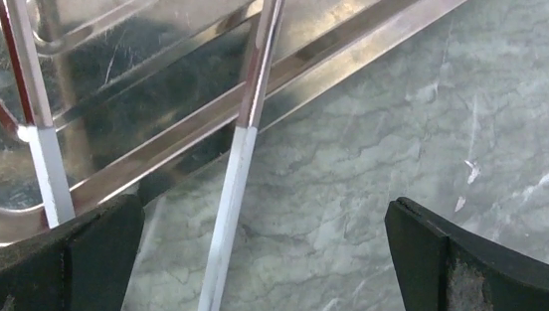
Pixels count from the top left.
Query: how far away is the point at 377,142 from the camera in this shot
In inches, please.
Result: 7.4
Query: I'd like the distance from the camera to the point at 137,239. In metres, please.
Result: 0.151
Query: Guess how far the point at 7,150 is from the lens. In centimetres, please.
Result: 15.5
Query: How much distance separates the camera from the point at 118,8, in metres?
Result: 0.162
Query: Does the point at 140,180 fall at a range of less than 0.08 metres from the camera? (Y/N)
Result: N
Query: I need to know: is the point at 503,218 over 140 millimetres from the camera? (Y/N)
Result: Y
